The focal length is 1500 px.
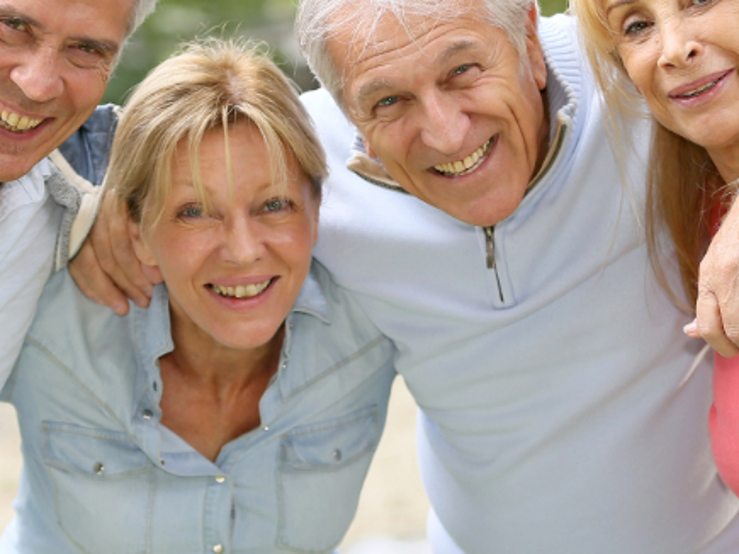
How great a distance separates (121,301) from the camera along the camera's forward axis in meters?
2.51

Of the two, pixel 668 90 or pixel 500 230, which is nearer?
pixel 668 90

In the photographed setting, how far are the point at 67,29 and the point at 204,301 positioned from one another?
1.63ft

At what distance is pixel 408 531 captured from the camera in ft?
28.8

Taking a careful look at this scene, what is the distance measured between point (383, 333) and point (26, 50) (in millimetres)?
783

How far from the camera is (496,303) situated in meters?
2.46

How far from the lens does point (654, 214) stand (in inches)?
93.1

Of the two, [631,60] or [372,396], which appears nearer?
[631,60]

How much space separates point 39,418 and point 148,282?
0.31 meters

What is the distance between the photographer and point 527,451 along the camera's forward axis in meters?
2.50

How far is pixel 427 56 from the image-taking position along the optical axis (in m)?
2.31

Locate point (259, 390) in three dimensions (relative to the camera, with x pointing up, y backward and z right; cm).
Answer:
(-20, -264, -19)

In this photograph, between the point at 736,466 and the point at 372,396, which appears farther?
the point at 372,396

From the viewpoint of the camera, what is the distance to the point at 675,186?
2.33m

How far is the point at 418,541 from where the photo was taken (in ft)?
28.2

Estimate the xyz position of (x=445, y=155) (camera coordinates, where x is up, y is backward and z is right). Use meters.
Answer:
(0.19, -2.34, 0.12)

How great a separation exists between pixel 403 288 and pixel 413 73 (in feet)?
1.27

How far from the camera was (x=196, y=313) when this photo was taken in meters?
2.46

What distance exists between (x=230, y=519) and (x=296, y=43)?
81cm

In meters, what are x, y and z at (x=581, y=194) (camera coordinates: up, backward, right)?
(0.14, -2.48, 0.35)

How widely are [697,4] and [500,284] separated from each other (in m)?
0.60
